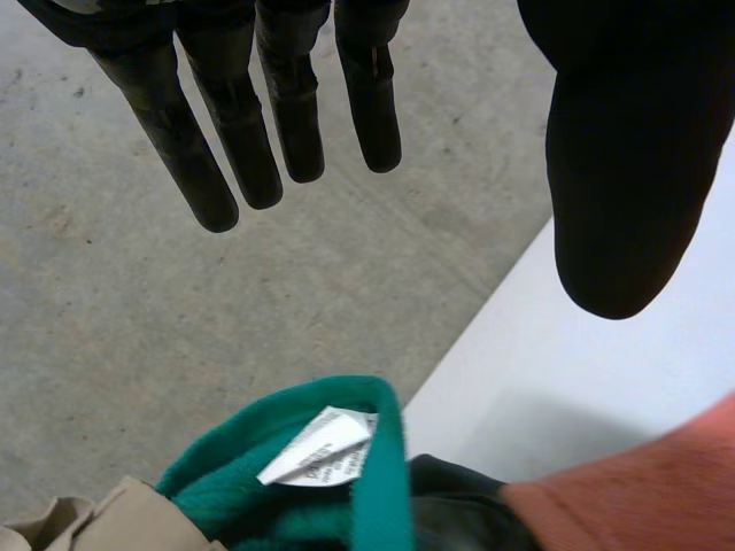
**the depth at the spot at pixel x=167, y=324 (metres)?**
~0.474m

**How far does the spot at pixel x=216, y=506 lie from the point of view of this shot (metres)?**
~0.172m

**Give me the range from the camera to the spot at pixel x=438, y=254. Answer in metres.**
~0.532m

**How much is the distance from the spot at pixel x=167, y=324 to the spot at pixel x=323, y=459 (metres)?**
~0.352m

